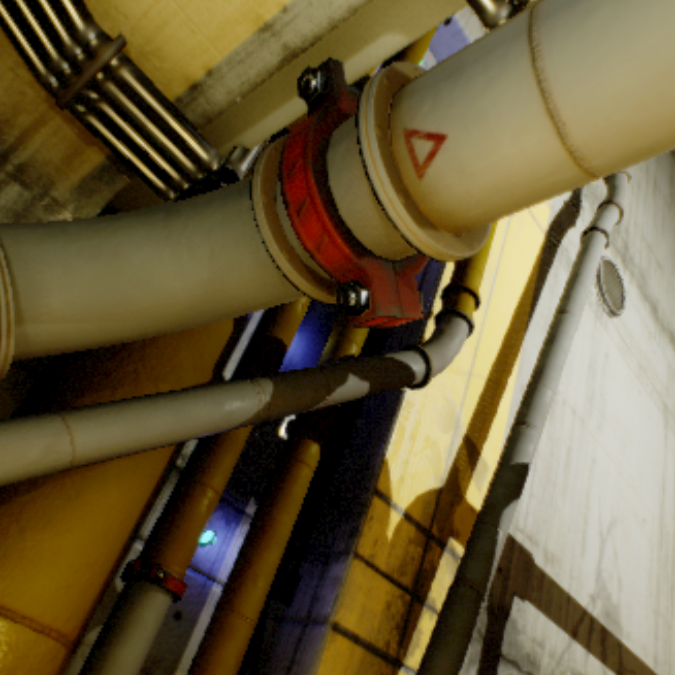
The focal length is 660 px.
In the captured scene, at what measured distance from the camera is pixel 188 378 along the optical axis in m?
3.37

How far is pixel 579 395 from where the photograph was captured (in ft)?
23.4

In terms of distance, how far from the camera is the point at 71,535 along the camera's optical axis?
2.75 m

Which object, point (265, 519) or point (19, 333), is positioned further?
point (265, 519)

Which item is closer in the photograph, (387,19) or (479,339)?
(387,19)

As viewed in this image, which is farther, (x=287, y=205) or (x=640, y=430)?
(x=640, y=430)

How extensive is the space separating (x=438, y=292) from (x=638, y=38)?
4102 millimetres

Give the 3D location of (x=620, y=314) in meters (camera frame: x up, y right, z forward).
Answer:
(0.28, 3.78, 8.53)

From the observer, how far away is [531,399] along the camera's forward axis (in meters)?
5.43

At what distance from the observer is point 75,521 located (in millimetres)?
2781

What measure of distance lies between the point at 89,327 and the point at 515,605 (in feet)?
14.3

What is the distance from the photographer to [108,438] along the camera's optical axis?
2.83m

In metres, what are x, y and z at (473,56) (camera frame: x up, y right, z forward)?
(0.76, 0.38, 1.85)

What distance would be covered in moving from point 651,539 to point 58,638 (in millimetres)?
7238

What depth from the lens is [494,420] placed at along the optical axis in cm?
577

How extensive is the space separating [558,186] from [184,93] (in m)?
1.59

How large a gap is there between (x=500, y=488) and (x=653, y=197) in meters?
8.13

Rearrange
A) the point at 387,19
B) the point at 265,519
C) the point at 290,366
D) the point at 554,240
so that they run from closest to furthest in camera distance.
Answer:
the point at 387,19
the point at 265,519
the point at 290,366
the point at 554,240

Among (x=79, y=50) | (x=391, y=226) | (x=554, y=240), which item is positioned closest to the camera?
(x=391, y=226)

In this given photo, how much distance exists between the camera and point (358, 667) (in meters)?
3.97

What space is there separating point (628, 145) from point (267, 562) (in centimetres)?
297

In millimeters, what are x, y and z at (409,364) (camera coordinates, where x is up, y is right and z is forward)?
(-196, 503, 4410)

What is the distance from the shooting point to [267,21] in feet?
7.87
